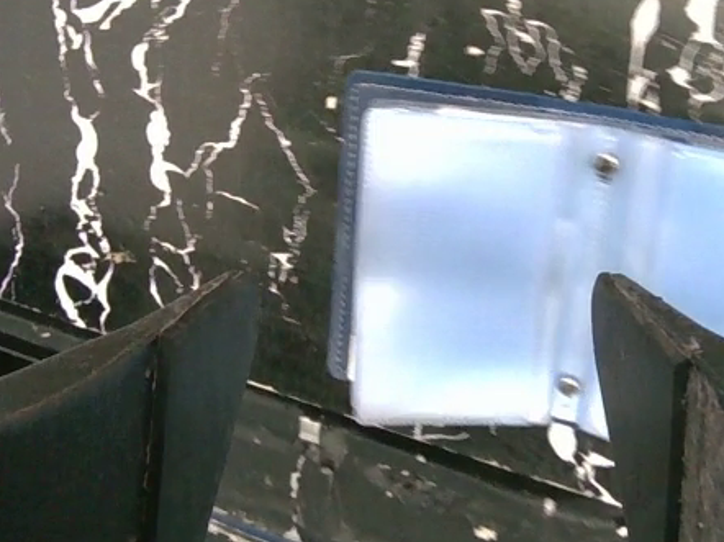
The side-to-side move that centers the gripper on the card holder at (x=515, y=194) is 2.6 centimetres to the right.
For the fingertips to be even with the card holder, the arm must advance 5.3 centimetres.
